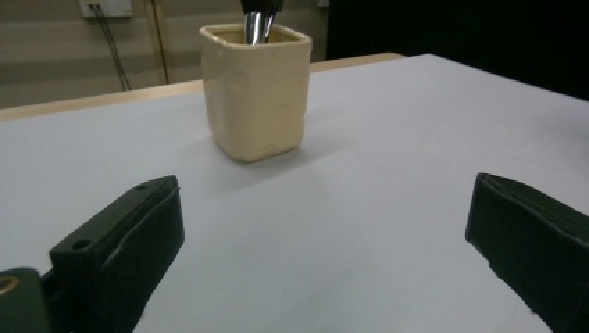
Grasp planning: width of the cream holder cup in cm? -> 9.5
